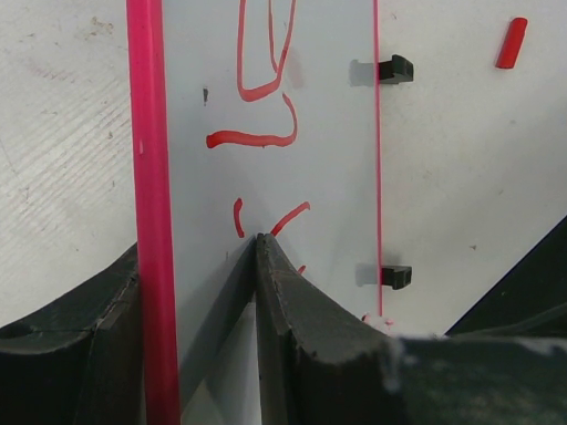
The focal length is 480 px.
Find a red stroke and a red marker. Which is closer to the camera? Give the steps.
Red stroke: pixel (224, 137), depth ≈ 12.6 cm
Red marker: pixel (517, 27), depth ≈ 37.4 cm
Comparison: 12.6 < 37.4
Closer: red stroke
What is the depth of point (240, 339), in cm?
13.8
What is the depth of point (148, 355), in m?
0.098
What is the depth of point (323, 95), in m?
0.212
